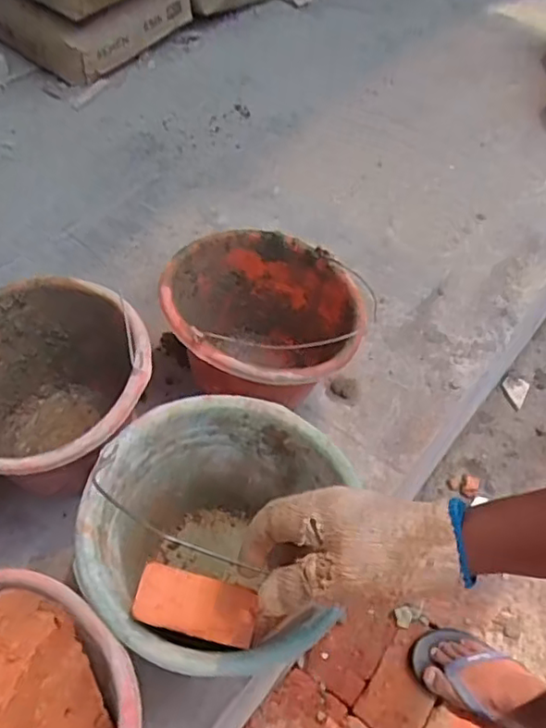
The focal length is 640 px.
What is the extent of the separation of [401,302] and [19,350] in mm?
573

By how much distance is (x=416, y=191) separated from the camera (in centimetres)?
122.7

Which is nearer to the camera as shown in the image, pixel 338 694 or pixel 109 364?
pixel 109 364

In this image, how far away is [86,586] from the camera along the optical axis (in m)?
0.536

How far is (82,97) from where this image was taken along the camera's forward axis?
1.290 meters

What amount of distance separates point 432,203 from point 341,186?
0.569 feet

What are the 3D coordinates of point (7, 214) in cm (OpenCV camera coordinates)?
(-42.3, -23.9, 103.9)

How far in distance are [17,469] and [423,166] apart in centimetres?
98.5

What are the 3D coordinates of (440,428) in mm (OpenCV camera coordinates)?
(228, 88, 866)

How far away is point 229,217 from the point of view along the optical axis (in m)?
1.132

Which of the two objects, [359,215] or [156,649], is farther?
[359,215]

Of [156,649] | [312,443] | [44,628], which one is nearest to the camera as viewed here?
[44,628]

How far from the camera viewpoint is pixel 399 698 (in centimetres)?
99.2

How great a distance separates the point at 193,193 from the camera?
1.143 meters

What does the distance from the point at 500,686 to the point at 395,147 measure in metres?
0.982

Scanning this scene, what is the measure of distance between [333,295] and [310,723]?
62.6 cm

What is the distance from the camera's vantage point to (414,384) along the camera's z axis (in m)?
0.920

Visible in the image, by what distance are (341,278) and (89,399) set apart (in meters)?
0.367

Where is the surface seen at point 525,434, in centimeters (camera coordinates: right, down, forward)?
(54.6, 15.3, 138.1)

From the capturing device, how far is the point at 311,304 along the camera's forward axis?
0.888 metres

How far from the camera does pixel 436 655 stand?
1.007m

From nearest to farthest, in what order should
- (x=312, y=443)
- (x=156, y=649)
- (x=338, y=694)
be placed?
(x=156, y=649)
(x=312, y=443)
(x=338, y=694)

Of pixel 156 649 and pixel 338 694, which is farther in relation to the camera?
pixel 338 694
